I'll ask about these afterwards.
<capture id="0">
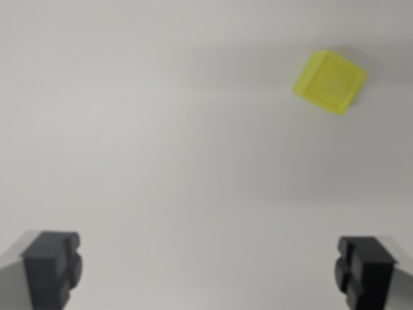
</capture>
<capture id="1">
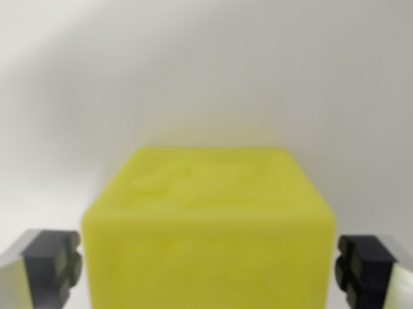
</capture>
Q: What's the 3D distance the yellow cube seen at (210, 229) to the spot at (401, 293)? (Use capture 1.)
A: ~56 mm
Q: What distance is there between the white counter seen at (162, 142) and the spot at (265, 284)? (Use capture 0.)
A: ~259 mm
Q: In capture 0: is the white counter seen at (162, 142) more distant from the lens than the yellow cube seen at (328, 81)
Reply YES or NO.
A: YES
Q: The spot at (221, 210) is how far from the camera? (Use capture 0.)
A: ~458 mm
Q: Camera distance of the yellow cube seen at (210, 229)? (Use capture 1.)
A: ~71 mm
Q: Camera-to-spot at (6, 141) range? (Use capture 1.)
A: ~118 mm
